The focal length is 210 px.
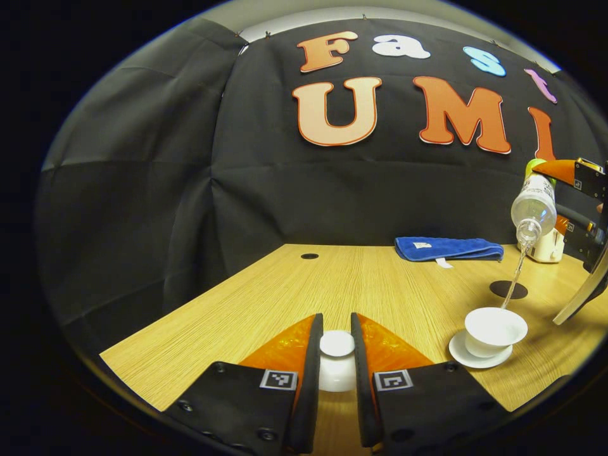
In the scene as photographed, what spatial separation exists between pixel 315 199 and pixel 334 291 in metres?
0.40

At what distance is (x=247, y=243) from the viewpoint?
0.78 meters

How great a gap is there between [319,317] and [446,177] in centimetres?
64.3

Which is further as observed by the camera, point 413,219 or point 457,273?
point 413,219

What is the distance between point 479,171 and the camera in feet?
1.48

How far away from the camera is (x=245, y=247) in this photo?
0.78m

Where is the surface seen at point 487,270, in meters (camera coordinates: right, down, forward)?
(0.484, 0.130, 0.365)

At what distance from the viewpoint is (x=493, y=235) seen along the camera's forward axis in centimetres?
49.9

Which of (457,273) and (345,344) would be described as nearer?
(345,344)

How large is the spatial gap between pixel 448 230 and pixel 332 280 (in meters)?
0.46

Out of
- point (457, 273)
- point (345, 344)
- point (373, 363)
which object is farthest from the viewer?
point (457, 273)

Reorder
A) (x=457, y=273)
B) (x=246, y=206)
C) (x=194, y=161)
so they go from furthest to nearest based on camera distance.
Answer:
1. (x=246, y=206)
2. (x=194, y=161)
3. (x=457, y=273)

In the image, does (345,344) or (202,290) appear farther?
(202,290)

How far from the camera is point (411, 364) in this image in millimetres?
67

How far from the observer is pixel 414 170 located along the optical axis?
0.56 meters

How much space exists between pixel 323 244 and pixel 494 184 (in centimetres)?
68.2

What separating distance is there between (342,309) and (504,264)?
0.52 meters

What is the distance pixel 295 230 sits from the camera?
0.76 metres

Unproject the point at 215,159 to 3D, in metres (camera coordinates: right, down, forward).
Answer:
(-0.349, -0.294, 0.684)

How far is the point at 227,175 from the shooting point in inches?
27.59

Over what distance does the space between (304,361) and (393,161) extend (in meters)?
0.66

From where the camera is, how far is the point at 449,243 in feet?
1.74

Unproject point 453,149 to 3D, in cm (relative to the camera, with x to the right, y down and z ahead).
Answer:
(46.8, -29.7, 47.7)
